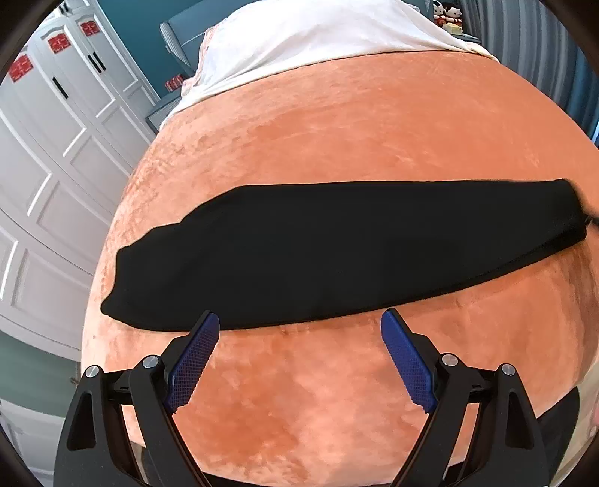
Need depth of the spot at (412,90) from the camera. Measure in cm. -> ~46.2 cm
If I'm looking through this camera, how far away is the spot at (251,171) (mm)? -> ~441 mm
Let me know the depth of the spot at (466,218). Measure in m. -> ~0.264 m
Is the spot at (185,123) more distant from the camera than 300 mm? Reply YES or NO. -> YES
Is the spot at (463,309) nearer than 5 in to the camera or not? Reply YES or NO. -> NO
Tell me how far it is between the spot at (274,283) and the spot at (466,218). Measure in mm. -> ~282 mm
